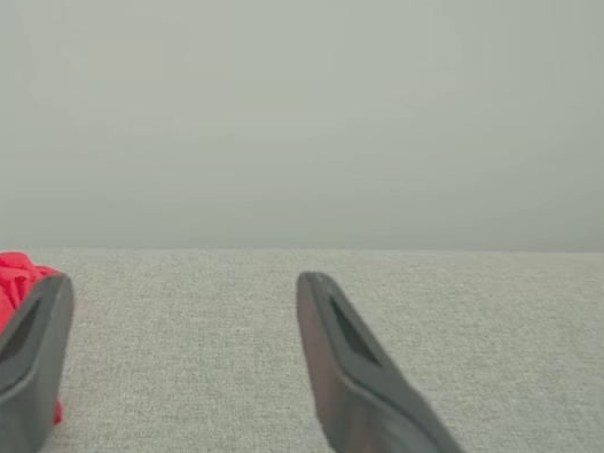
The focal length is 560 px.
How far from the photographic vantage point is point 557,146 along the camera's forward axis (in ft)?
2.43

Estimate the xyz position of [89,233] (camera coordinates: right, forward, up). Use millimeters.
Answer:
(-283, 717, -8)

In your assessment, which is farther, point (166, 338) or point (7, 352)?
point (166, 338)

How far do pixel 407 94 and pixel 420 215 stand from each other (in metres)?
0.16

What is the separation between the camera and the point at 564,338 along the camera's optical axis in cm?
40.1

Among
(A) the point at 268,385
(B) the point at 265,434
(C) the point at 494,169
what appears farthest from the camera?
(C) the point at 494,169

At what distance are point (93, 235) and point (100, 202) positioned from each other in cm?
5.3

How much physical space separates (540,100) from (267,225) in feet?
1.10

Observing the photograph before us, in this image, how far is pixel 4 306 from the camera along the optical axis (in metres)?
0.28

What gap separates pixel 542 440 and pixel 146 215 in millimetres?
529

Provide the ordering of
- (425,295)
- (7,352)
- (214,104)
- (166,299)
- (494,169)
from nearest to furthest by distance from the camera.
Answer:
(7,352), (166,299), (425,295), (214,104), (494,169)

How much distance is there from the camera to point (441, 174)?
29.15 inches

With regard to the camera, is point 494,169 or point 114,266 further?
point 494,169

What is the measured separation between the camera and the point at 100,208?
2.303 feet

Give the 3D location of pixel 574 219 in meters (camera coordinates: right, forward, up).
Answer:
(0.330, 0.794, 0.007)

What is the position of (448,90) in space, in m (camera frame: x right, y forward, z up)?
(0.157, 0.688, 0.151)

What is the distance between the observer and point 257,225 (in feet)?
2.43

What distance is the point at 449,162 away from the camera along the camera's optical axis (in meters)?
0.73

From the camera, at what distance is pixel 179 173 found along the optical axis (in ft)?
2.27

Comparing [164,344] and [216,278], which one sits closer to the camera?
[164,344]

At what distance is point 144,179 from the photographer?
0.69m

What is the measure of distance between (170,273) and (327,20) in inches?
13.70

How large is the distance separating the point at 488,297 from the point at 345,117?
12.47 inches
